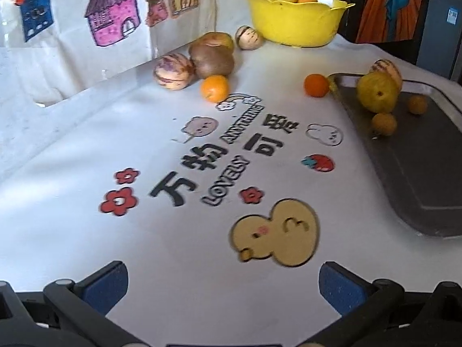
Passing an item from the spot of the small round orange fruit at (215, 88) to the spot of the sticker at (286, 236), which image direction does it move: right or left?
right
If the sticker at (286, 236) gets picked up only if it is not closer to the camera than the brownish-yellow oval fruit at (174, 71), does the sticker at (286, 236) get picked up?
no
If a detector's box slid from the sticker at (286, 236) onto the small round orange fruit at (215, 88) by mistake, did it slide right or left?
left
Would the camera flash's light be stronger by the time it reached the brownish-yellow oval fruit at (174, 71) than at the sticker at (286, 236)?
no
